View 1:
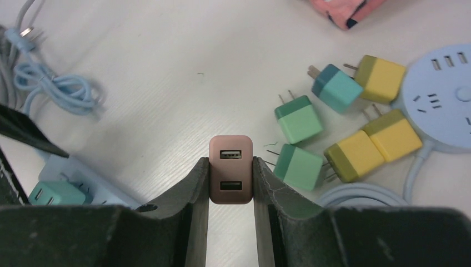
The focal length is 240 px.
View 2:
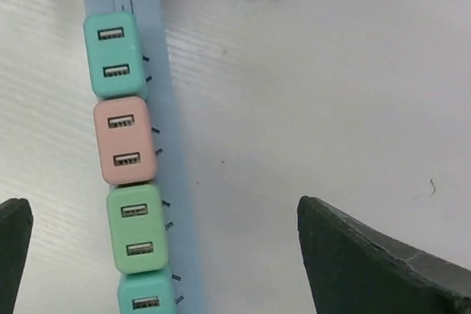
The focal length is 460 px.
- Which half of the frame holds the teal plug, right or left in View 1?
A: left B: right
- B
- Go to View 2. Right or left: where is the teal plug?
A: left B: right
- A
